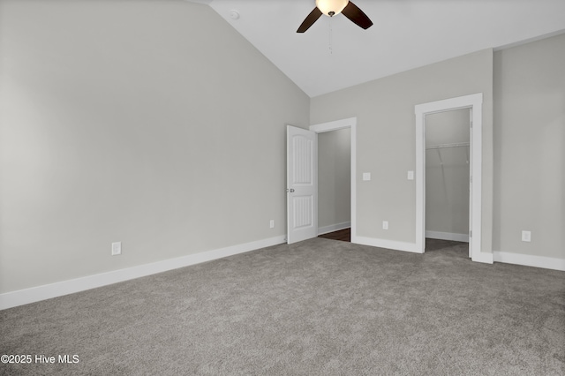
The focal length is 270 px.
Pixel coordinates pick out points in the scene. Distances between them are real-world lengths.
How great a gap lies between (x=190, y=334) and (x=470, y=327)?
1972 millimetres

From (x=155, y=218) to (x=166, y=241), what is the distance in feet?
1.03

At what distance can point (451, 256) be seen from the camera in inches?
148

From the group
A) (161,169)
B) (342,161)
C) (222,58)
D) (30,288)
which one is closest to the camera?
(30,288)

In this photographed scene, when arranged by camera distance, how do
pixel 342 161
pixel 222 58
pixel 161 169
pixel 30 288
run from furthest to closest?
pixel 342 161 → pixel 222 58 → pixel 161 169 → pixel 30 288

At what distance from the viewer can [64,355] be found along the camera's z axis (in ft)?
5.39

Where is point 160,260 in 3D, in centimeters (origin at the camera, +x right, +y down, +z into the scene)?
(-147, 87, 323)

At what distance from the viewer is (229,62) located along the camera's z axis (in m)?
3.95

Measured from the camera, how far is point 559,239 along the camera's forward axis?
318 cm

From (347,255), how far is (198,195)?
225 cm

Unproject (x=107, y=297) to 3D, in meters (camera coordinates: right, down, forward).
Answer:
(-1.64, 1.02, 2.51)

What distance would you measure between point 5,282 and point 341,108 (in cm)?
478

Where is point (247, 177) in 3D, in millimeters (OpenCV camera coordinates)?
(-543, -158, 4191)

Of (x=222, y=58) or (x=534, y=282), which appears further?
(x=222, y=58)

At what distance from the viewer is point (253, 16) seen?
12.3 ft

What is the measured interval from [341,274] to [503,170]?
258 centimetres

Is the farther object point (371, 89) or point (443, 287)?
point (371, 89)

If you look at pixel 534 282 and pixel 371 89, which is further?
pixel 371 89

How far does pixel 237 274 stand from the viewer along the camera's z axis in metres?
3.09

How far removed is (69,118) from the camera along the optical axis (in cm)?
261

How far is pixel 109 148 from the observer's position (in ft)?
9.37

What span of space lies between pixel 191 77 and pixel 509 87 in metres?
4.13

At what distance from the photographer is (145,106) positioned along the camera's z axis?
311 centimetres
